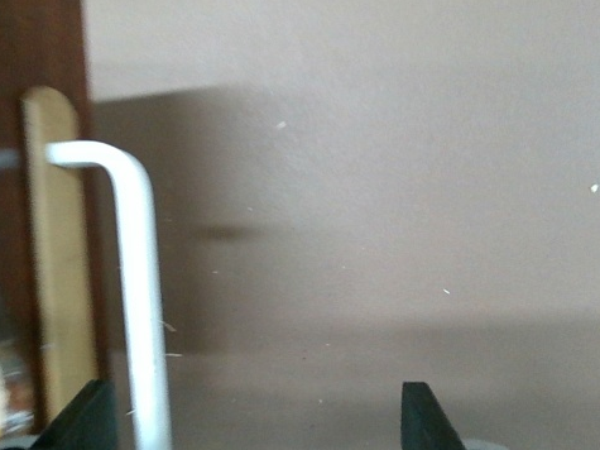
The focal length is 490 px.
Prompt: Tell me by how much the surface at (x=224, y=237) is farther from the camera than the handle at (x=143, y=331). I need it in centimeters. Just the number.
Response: 14.7

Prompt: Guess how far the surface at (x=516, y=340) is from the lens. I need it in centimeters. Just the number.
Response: 29.6

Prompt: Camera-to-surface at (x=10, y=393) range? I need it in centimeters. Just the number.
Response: 14.5

